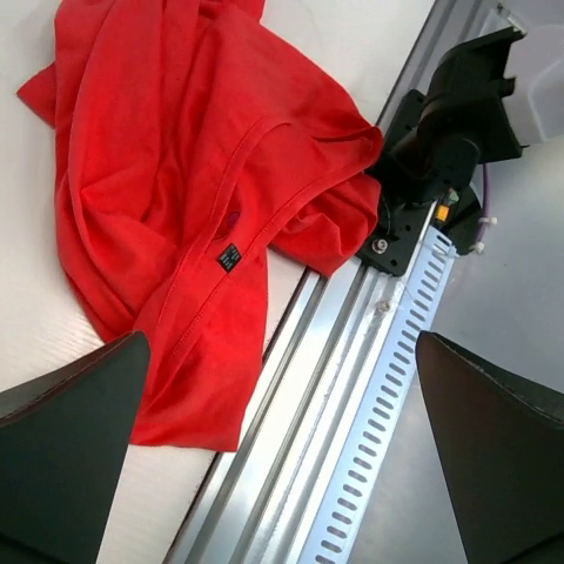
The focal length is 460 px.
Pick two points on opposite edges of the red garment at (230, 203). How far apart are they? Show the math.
Actual size ≈ 23.9 cm
Edge pixels: (59, 246), (361, 172)
Size in the image = √((361 − 59)² + (246 − 172)²) = 311 px
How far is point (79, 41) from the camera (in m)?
0.326
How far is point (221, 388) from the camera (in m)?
0.320
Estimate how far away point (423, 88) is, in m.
0.494
